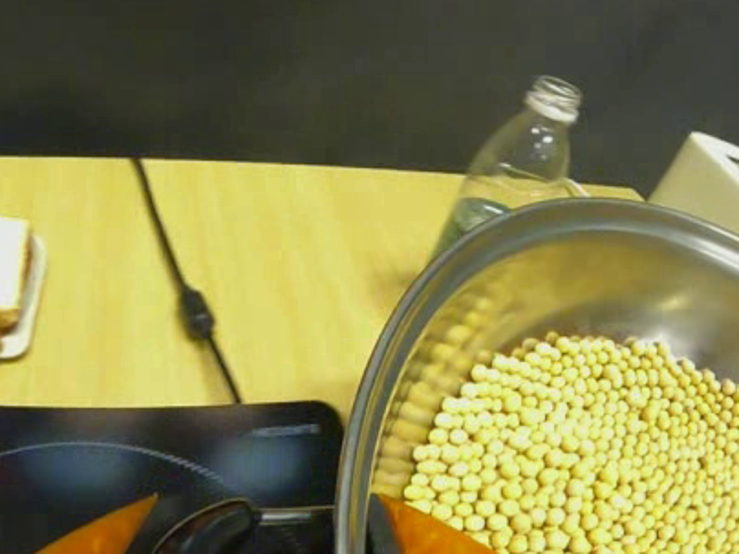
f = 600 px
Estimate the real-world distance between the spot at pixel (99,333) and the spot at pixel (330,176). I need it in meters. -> 0.303 meters.
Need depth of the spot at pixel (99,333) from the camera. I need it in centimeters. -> 33.9 centimeters.
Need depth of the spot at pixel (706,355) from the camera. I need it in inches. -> 8.7 inches.
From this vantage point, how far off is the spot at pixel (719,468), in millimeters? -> 193 millimeters.
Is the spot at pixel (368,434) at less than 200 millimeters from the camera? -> Yes.
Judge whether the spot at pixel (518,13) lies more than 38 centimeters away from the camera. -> Yes.
